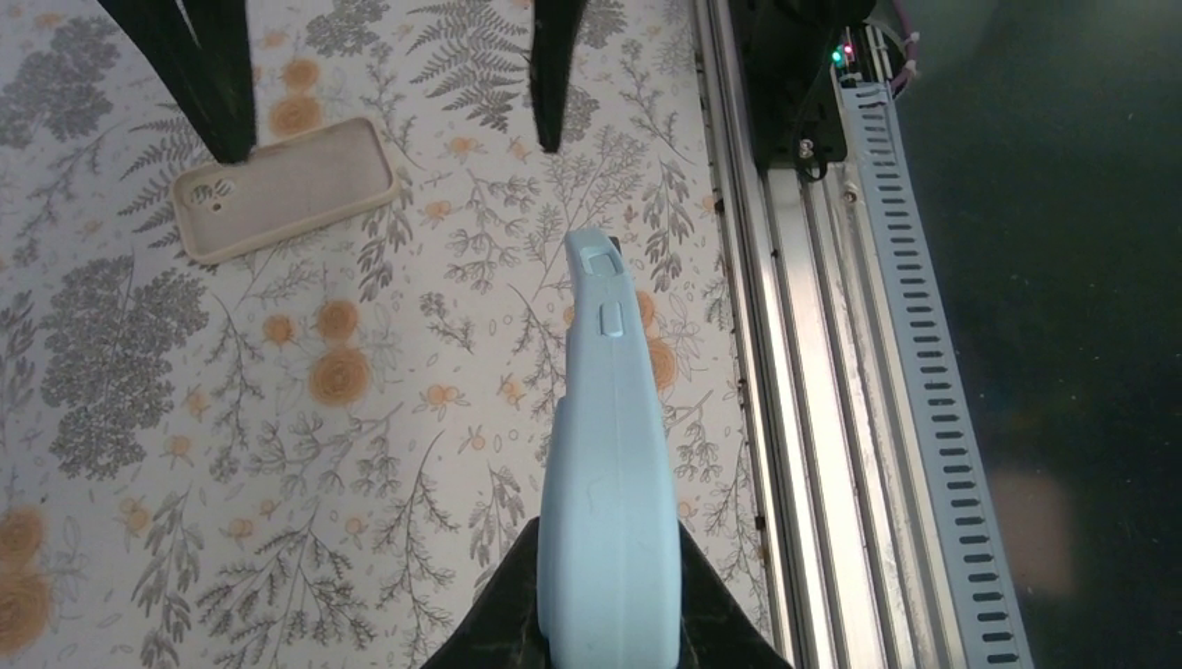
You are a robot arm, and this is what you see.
Input: What's the range from the camera to the metal rail at (809, 417) in inches? Format: JSON
Output: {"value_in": 15.7}
Input: depth from camera for the beige phone case at (287, 188)
Report lengths in inches. Format: JSON
Output: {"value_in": 17.3}
Input: Can you estimate how long the beige phone case at (287, 188) is in inches? Format: JSON
Output: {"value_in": 6.0}
Input: Give the 3D distance separating the beige phone case at (287, 188) and the metal rail at (809, 417). Report lengths in inches. Format: JSON
Output: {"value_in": 15.8}
